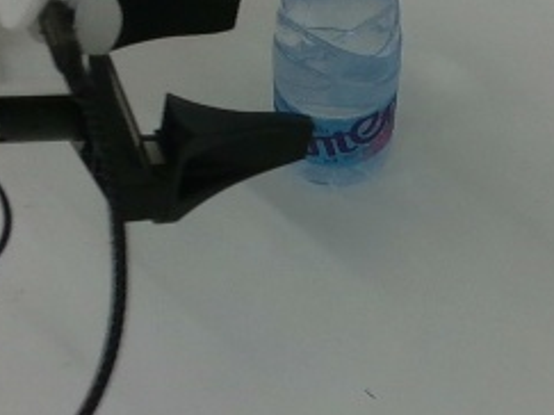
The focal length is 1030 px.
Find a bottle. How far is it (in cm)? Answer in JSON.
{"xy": [340, 37], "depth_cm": 48.5}
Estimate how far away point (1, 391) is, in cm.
50.0
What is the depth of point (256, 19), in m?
0.643
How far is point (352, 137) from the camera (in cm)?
54.0
